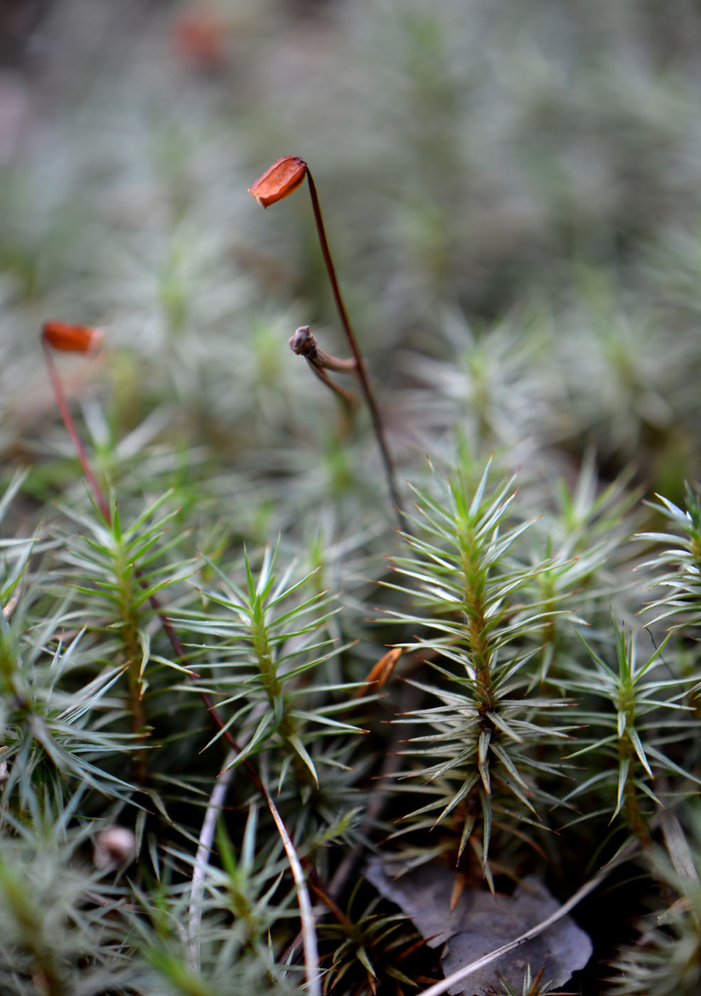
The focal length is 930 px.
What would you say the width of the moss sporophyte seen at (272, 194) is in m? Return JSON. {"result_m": 0.005}
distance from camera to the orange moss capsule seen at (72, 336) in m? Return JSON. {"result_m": 0.080}
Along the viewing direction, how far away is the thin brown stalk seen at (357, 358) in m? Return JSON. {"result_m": 0.074}
